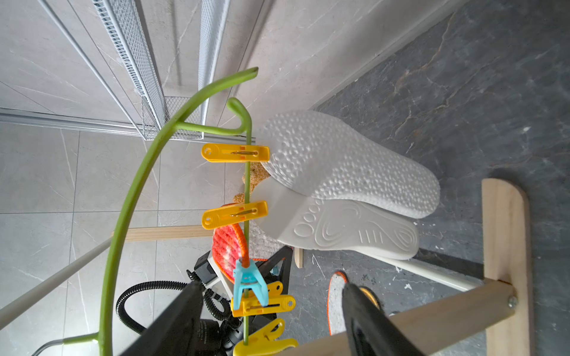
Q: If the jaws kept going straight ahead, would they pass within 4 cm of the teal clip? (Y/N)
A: N
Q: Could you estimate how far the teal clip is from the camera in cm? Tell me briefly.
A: 16.7 cm from the camera.
